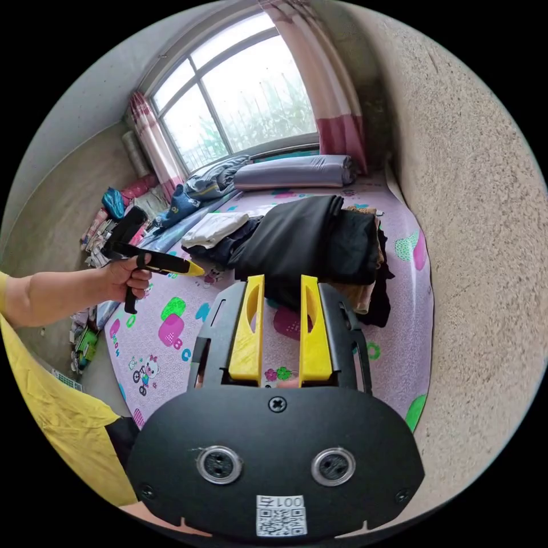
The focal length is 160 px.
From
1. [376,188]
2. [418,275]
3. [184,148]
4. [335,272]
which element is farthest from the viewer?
[184,148]

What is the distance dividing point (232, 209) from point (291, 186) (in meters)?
0.491

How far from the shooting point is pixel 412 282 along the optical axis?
39.6cm

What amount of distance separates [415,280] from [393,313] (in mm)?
144

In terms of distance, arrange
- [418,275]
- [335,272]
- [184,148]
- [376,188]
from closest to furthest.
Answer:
[335,272], [418,275], [376,188], [184,148]

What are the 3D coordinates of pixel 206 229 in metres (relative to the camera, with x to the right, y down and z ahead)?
(-0.332, -0.239, 0.705)

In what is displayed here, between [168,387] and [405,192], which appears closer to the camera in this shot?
[168,387]

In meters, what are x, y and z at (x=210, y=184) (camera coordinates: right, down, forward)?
(-0.592, -0.866, 1.249)

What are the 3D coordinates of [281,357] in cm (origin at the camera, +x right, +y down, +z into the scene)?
(1.2, 18.2, 35.2)

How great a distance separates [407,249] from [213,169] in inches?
63.96

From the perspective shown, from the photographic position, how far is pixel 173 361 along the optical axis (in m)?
0.394

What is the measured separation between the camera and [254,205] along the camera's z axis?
3.544ft

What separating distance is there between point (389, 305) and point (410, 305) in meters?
0.073

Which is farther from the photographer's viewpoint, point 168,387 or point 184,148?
point 184,148

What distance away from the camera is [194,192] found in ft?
4.408

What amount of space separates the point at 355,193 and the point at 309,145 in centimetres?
82.6

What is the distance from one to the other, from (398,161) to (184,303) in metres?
1.390

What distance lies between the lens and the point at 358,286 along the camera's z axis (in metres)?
0.289

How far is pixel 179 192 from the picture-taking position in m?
1.215

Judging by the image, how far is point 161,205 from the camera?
7.423ft

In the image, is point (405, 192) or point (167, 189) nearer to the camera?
point (405, 192)

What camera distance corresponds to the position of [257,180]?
46.43 inches

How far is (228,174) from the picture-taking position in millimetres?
1298
